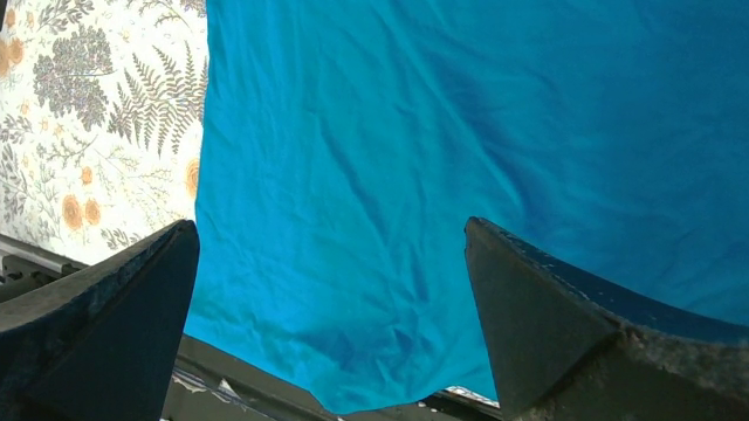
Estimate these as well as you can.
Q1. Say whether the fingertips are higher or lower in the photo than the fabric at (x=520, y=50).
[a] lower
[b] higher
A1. [a] lower

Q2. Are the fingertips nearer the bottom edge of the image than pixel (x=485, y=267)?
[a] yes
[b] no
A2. [b] no

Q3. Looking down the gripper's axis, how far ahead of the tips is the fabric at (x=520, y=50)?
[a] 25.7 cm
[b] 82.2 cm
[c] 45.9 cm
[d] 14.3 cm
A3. [d] 14.3 cm

